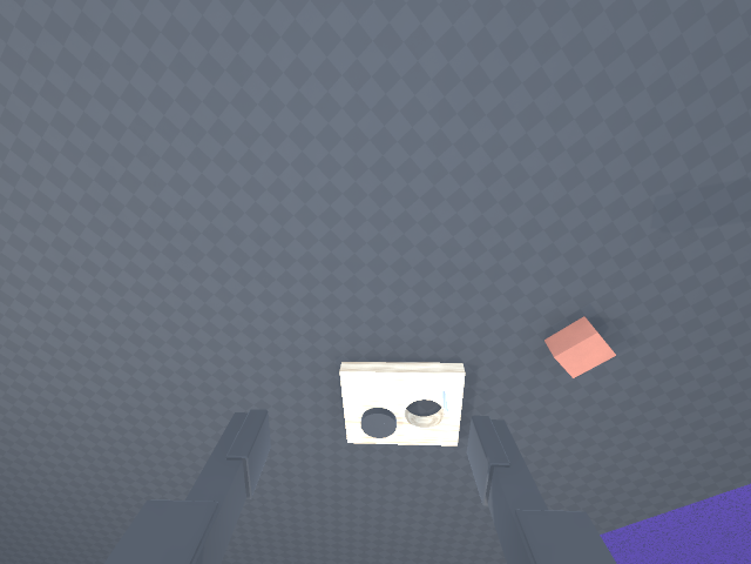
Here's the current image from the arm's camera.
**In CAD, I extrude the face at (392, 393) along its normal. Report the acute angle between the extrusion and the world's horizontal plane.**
90°.

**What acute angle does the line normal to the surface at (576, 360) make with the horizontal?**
90°.

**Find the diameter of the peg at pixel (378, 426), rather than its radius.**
1.7 inches.

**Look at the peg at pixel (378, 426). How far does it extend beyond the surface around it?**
0.4 inches.

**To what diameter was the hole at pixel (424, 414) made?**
1.9 inches.

